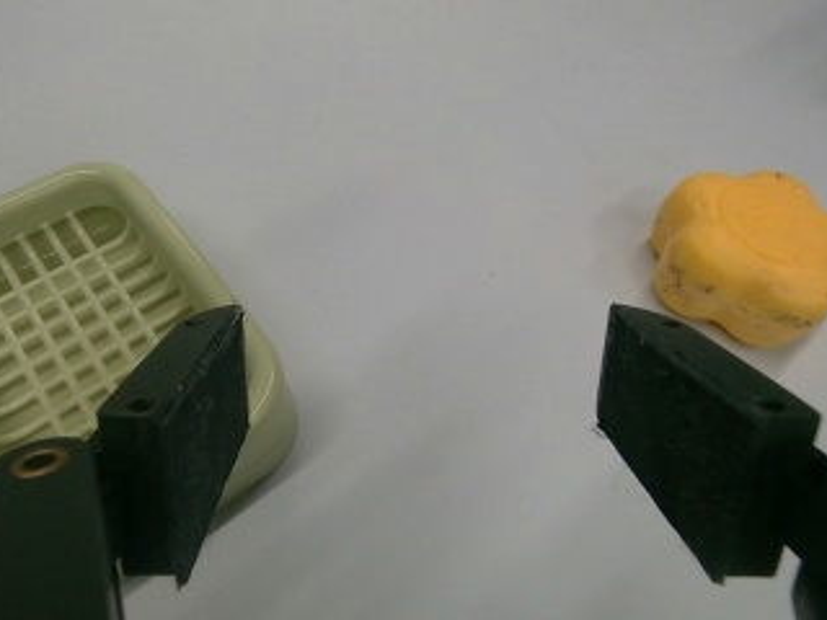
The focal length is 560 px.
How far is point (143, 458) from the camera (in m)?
0.068
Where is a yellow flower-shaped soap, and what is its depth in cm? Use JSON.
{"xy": [761, 257], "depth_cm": 17.6}
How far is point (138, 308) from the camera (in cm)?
18.0
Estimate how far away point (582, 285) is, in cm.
21.0
